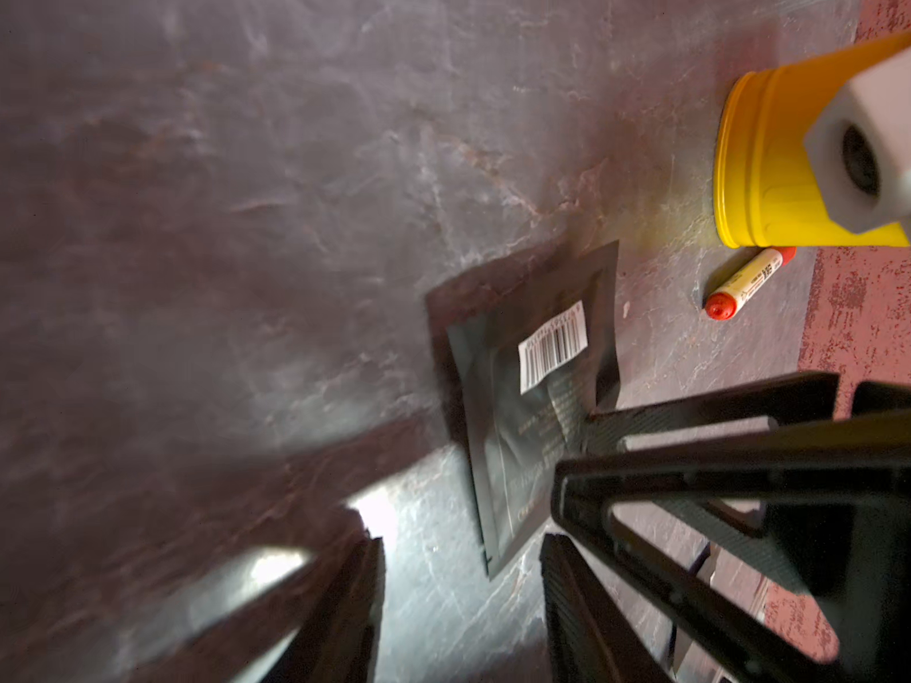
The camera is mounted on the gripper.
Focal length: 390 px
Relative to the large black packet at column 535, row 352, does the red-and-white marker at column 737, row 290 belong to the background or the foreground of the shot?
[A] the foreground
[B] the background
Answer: B
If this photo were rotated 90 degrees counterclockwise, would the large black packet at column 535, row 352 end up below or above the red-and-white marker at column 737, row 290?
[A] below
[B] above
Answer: A
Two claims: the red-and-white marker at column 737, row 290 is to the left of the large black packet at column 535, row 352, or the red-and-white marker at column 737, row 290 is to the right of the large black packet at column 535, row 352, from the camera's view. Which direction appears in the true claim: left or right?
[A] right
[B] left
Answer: A
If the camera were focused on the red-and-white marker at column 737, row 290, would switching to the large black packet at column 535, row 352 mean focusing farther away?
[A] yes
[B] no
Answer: B
